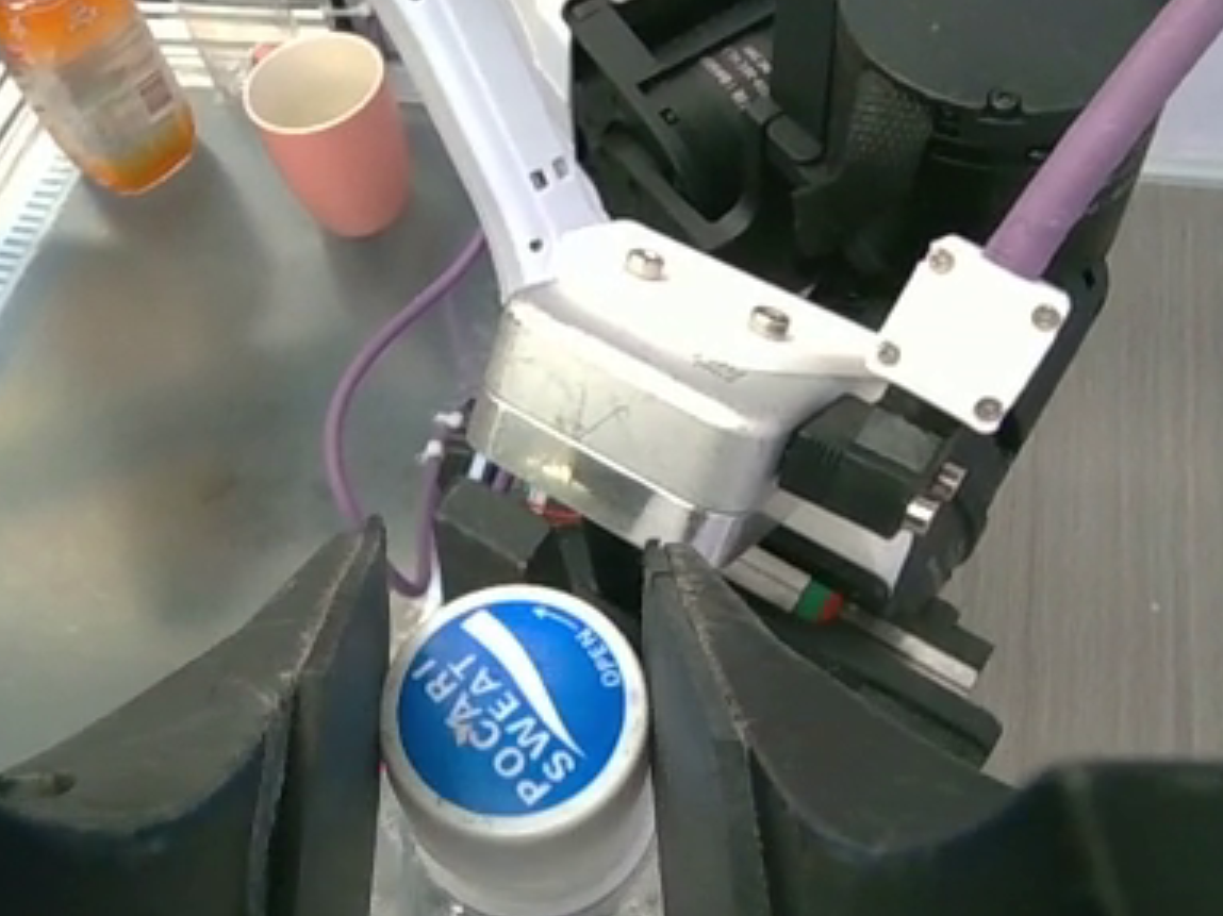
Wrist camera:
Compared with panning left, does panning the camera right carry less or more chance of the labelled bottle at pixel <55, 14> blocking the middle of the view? Less.
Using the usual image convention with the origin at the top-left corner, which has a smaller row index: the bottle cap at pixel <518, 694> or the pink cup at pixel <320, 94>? The pink cup.
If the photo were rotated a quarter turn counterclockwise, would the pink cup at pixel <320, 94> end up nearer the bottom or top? Bottom.
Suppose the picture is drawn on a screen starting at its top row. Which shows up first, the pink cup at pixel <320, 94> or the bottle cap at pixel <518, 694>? The pink cup.
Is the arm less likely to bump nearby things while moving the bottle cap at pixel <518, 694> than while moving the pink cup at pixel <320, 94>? Yes.
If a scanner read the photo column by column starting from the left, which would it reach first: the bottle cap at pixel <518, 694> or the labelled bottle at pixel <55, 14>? The labelled bottle.
